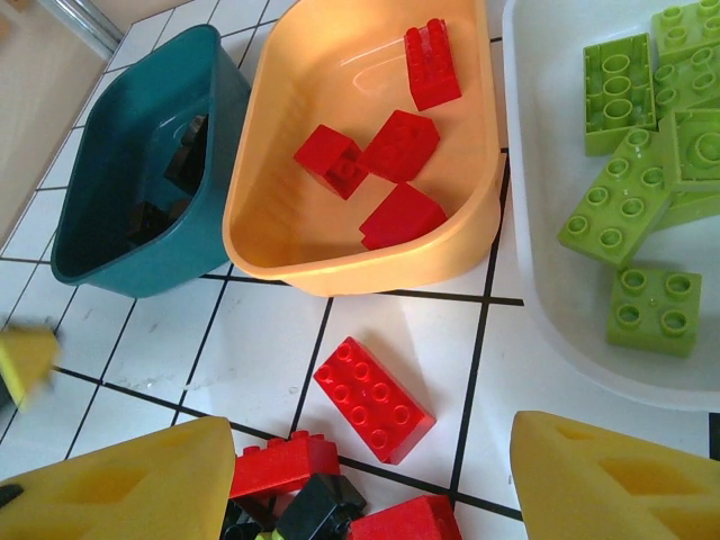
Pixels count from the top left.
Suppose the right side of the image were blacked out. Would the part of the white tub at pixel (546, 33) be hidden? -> Yes.
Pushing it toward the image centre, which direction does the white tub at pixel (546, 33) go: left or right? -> Left.
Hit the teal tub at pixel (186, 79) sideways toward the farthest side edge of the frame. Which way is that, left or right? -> Right.
